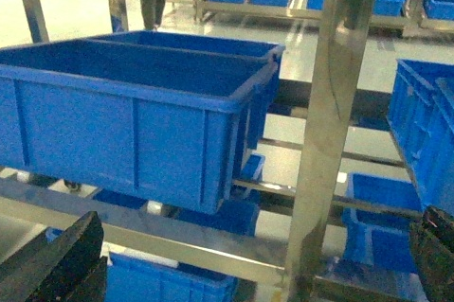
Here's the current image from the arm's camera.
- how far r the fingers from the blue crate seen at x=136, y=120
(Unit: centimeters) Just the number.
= 43.8
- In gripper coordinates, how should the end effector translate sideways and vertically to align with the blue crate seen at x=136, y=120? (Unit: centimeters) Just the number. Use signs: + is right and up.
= (-13.0, -18.2)
